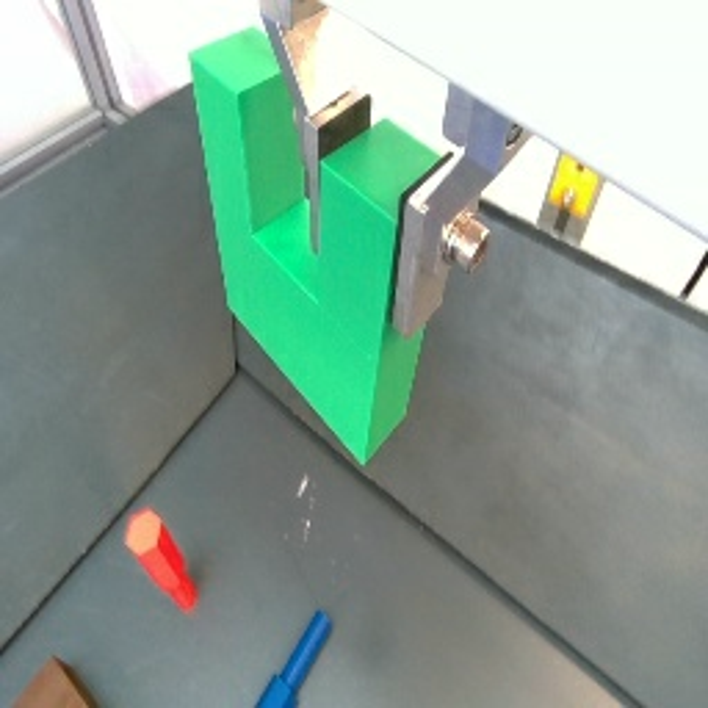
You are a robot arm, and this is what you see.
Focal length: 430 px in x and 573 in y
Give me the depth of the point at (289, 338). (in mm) It's about 196 millimetres away.
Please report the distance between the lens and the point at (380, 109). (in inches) That's 16.0 inches.
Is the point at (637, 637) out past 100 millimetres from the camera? yes
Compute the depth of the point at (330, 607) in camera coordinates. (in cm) Its depth is about 34.8 centimetres.
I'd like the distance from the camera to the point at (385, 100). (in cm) The camera is 40.2 centimetres from the point at (385, 100).
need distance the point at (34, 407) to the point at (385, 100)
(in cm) Around 35.9 centimetres, point to point.
